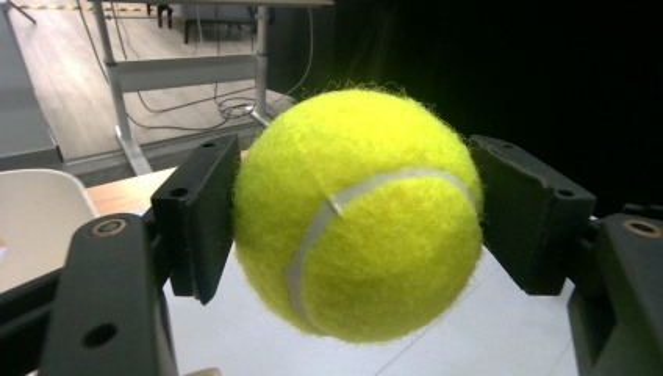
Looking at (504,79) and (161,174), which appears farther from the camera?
(504,79)

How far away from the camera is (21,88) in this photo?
1280mm

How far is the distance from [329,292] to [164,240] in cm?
3.9

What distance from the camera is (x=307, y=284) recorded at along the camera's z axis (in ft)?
0.216

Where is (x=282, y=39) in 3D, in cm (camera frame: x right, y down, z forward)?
(-30.0, -90.6, 207.3)

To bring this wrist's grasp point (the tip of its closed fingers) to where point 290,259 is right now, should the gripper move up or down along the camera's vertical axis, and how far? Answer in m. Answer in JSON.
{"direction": "down", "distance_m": 0.018}

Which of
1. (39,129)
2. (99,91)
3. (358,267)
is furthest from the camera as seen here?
(99,91)

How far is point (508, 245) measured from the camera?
0.286 ft

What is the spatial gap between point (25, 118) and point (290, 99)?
1.487 m

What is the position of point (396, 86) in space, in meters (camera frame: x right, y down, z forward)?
(0.305, -0.472, 1.584)

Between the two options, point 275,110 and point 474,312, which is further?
point 275,110

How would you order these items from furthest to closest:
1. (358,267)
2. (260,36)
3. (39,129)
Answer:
(260,36), (39,129), (358,267)

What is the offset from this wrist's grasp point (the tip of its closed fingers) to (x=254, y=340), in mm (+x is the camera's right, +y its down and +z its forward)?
(-70, 133, 178)

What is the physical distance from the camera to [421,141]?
0.066 m

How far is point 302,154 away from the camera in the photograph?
0.064 metres

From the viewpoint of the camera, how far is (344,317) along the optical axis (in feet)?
0.221

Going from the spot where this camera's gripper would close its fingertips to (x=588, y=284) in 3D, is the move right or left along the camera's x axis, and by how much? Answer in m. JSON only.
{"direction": "right", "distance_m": 0.050}

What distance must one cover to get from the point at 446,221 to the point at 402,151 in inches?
0.63

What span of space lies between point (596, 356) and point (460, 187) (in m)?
0.041

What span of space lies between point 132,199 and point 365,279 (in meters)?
0.458

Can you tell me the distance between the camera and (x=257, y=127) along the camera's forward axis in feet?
6.796

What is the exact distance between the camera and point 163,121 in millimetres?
1978

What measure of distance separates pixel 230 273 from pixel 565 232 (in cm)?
31.4

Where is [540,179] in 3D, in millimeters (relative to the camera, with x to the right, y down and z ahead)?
(48, -2, 77)

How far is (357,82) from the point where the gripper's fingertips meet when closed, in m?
1.741

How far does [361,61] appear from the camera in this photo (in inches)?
66.22

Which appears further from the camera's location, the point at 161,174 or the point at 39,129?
the point at 39,129
